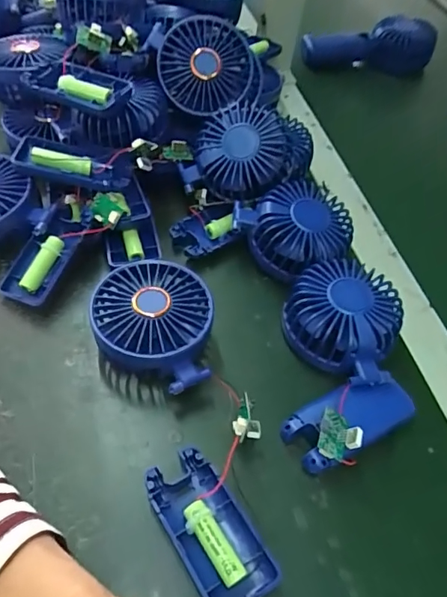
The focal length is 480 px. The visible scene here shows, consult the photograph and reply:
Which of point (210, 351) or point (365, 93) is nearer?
point (210, 351)

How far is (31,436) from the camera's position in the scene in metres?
0.32

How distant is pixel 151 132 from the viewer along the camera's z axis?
442 mm

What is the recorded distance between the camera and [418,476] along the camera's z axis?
32.9 cm

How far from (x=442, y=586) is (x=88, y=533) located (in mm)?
215

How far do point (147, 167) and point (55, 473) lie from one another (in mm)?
259

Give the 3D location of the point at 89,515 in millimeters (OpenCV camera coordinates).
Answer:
(-83, 134, 290)

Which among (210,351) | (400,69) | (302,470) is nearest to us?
(302,470)

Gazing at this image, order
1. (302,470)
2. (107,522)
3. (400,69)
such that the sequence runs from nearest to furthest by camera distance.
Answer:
1. (107,522)
2. (302,470)
3. (400,69)

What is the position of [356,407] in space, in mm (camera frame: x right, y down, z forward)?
(91, 75, 332)

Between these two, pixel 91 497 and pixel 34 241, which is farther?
pixel 34 241

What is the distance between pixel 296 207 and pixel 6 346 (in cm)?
25.8

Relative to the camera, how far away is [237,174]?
0.42 m

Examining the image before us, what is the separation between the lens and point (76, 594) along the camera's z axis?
7.69 inches

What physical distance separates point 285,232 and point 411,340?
130mm

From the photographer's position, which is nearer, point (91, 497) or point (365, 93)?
point (91, 497)

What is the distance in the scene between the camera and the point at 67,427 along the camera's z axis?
328mm

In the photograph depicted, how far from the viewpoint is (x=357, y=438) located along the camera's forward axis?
0.31 metres

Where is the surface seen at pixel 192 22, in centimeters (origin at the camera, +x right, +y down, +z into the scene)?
(-2.8, -25.1, 44.4)

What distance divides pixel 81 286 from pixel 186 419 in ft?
0.47

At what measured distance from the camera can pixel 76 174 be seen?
401 millimetres

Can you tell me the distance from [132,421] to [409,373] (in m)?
0.21

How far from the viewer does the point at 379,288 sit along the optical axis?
1.213 feet
